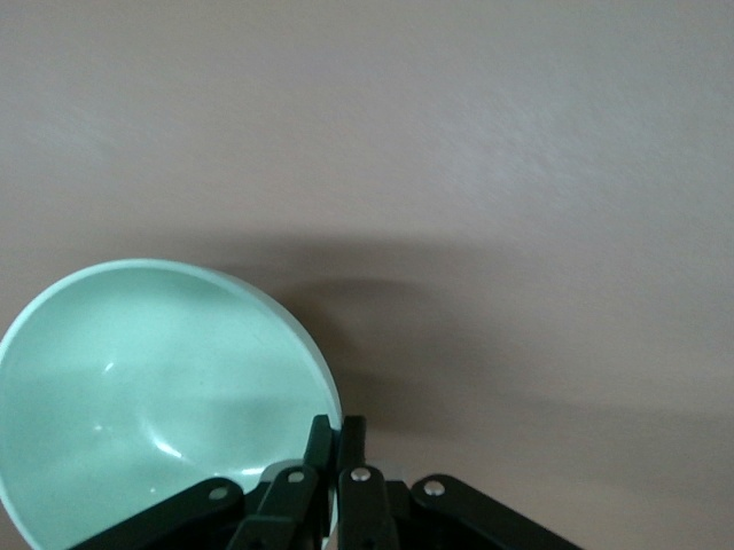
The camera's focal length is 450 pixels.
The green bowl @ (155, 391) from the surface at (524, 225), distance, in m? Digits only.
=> 0.181
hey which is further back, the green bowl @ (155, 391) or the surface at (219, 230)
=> surface at (219, 230)
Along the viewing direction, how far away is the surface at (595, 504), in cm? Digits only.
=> 22.3
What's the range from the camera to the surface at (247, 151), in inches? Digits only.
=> 8.7
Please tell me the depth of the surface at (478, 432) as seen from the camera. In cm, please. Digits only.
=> 22.6
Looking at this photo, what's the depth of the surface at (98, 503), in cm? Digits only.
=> 17.1
